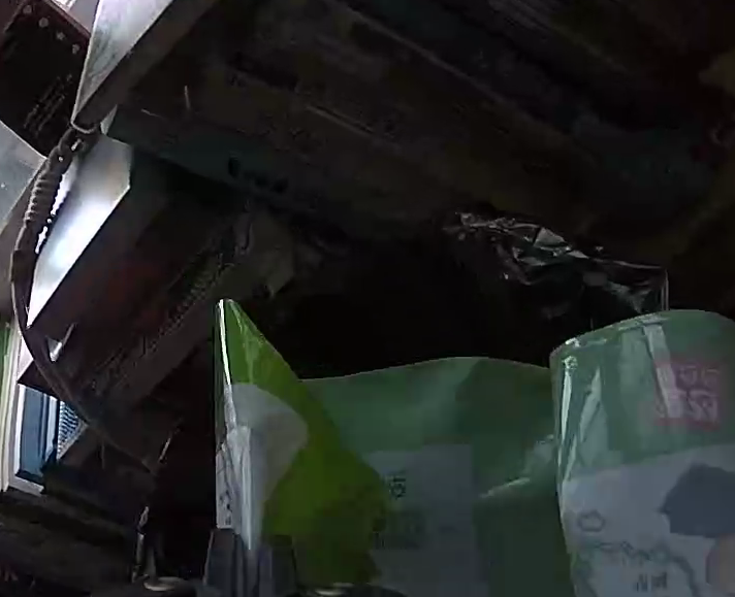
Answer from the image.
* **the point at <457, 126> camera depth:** 38 cm.
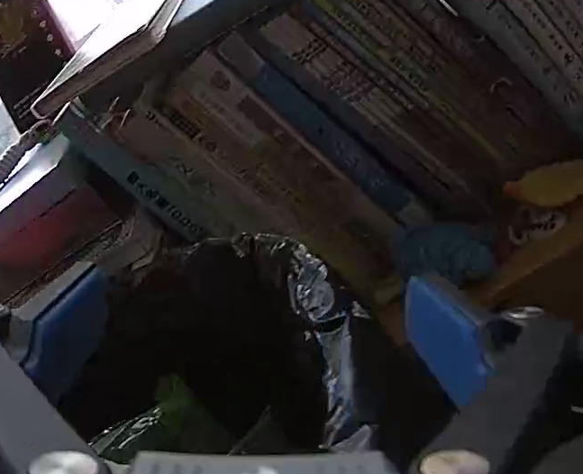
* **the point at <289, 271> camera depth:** 27 cm.
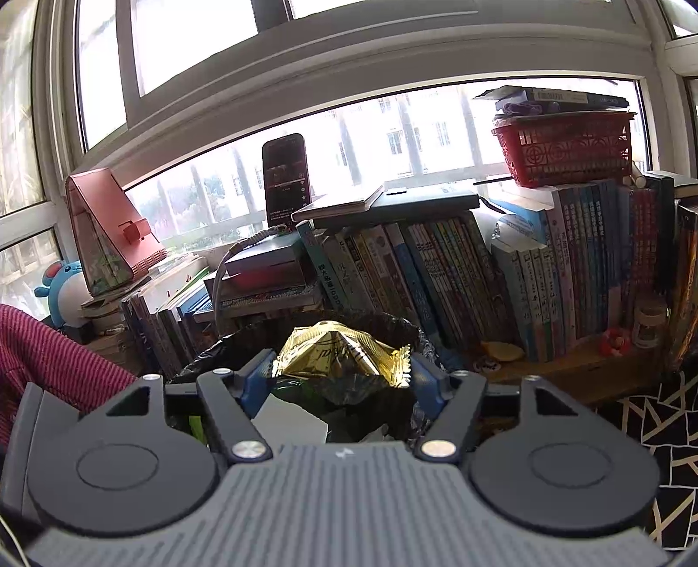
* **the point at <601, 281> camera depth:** 34 cm.
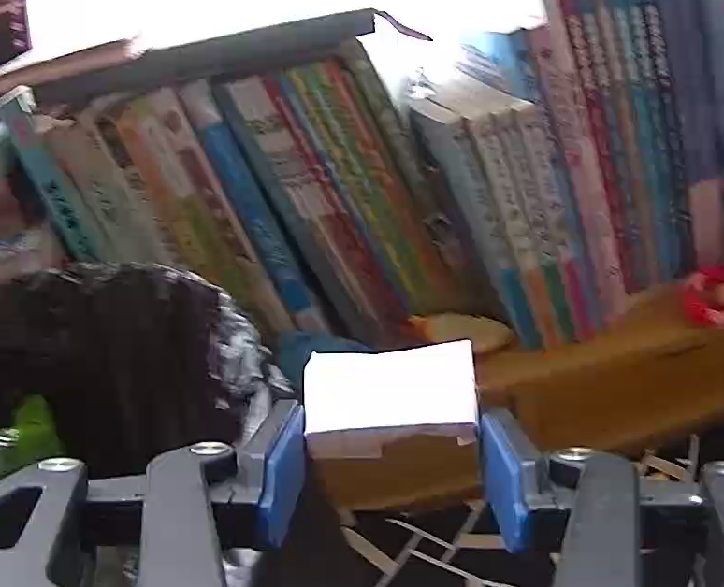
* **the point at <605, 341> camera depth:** 44 cm.
